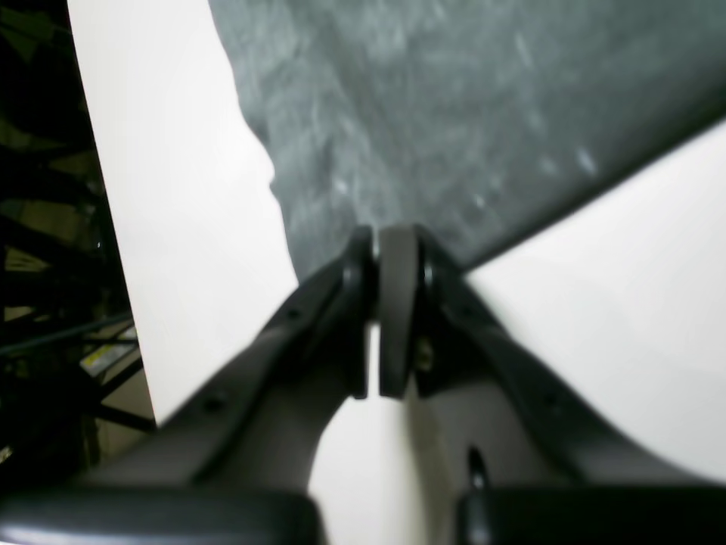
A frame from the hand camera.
Is the point at (482, 437) less than 3 centimeters from the camera? No.
Is the point at (255, 375) less than 4 centimeters from the camera? No.
Is the point at (145, 524) less than 2 centimeters from the camera? No.
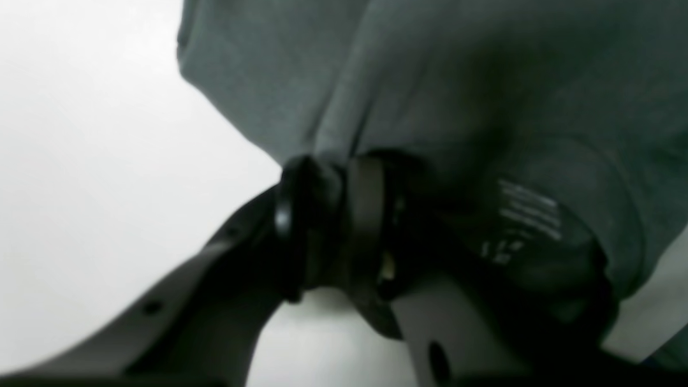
Is the point at (166, 159) less than 10 centimeters from the camera? No.
Is the point at (23, 39) less than 20 centimeters from the camera? Yes.
Is the point at (679, 152) less than 9.2 centimeters from the camera? No.
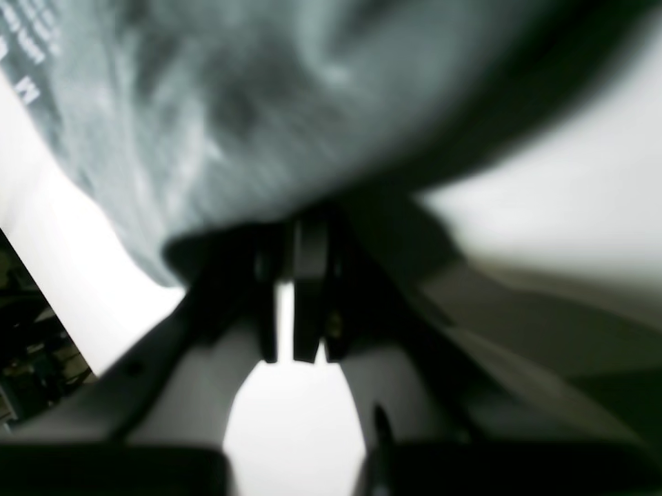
Is the point at (585, 230) less than 20 centimeters from the camera? Yes.
Is the point at (543, 94) less than 5 centimeters from the camera? No.
Is the point at (382, 213) less than 20 centimeters from the camera? Yes.
